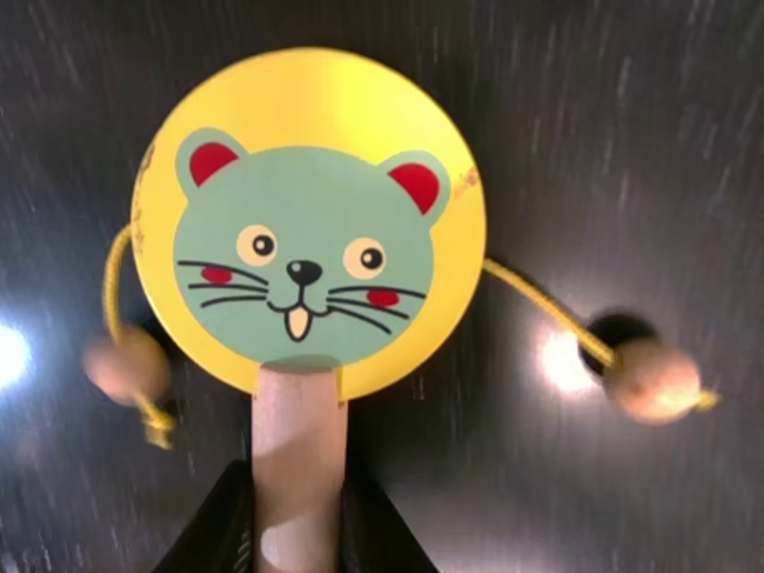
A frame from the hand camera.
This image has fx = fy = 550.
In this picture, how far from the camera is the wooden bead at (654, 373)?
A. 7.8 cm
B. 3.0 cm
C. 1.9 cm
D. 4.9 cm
A. 7.8 cm
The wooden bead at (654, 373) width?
1.3 cm
